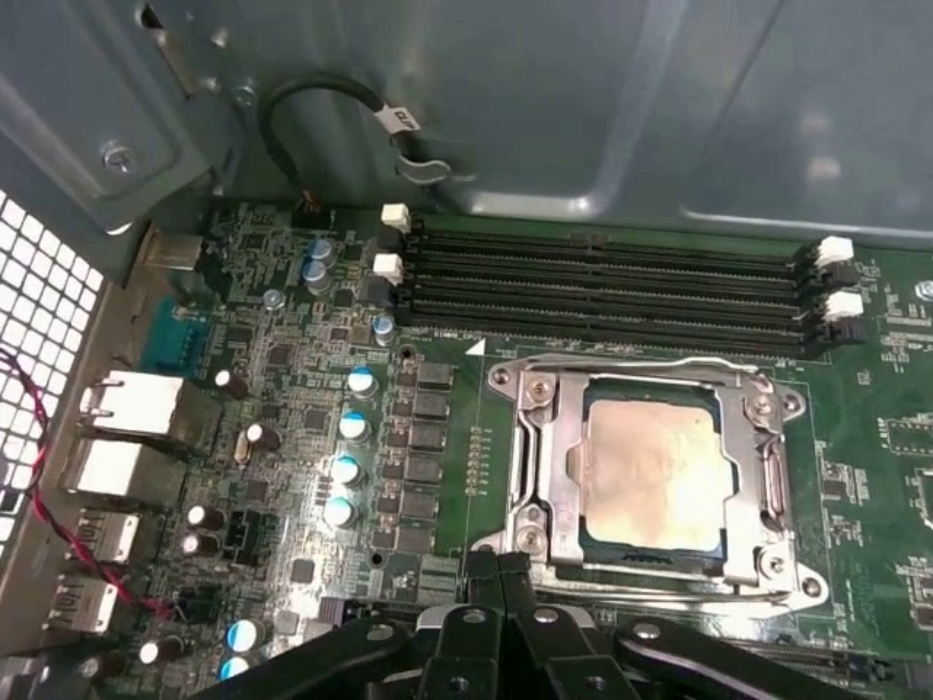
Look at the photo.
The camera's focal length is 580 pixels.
What width must the gripper clear to close on the small square cpu? Answer in metres. Roughly is fine.
0.05 m
I'd like to know the distance between the thin silvery cpu cover seen at (563,476) and the green motherboard seen at (439,439). Answer in metres. Roughly is fine.
0.04 m
